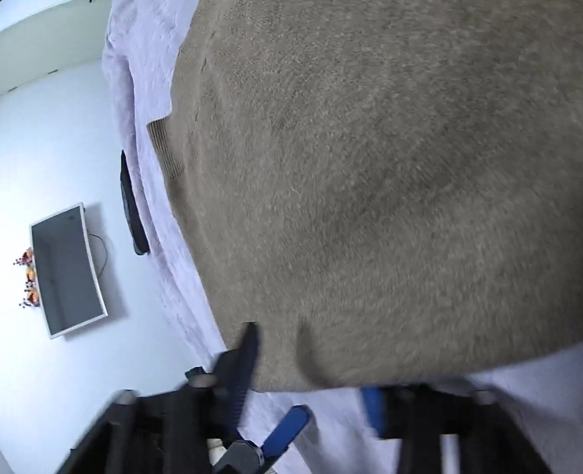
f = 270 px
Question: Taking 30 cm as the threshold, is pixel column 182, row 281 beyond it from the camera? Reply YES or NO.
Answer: YES.

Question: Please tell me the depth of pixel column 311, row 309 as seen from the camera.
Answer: 12.9 cm.

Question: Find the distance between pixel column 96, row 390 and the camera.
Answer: 106.5 cm.

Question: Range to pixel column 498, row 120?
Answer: 4.8 cm.

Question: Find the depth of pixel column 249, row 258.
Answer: 16.6 cm.

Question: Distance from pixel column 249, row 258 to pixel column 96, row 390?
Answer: 167.0 cm.

